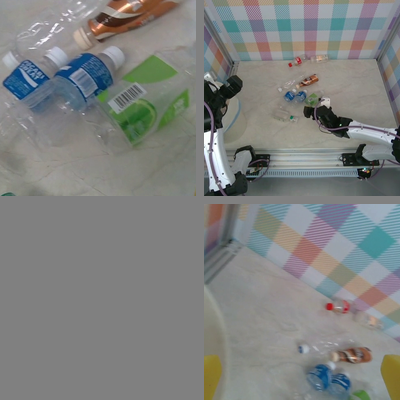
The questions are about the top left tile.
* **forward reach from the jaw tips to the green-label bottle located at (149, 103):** 116 mm
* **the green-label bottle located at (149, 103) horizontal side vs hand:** right
